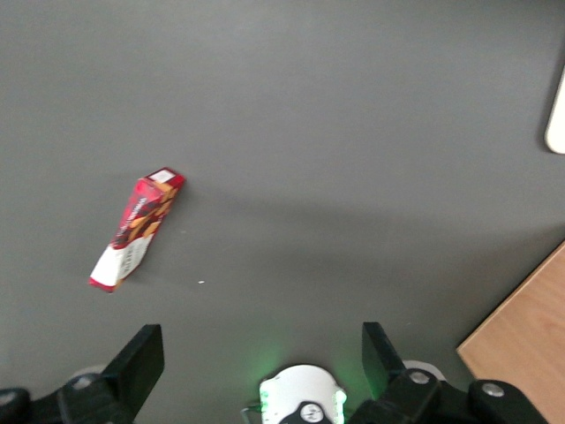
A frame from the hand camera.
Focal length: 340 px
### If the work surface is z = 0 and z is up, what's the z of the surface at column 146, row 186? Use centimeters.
The surface at column 146, row 186 is 9.9cm above the work surface.

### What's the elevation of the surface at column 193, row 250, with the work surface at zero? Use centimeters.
The surface at column 193, row 250 is 0.0cm above the work surface.

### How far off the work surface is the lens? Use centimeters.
The lens's height over the work surface is 59.6cm.

